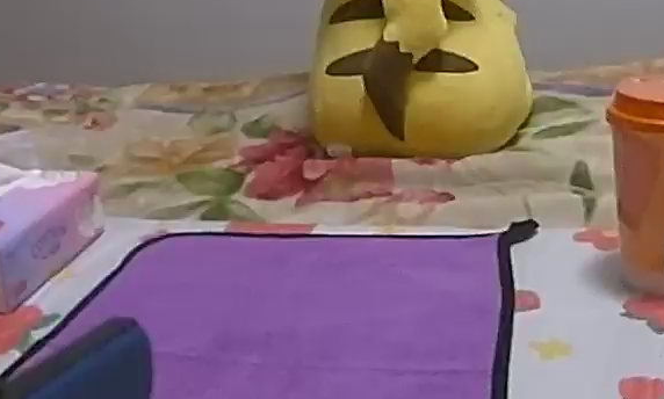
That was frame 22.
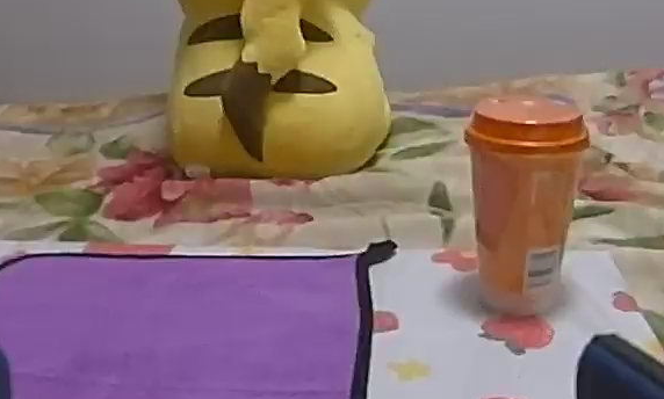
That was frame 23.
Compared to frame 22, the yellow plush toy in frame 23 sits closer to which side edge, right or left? Left.
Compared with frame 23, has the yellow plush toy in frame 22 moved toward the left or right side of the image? Right.
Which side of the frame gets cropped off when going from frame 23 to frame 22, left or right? Right.
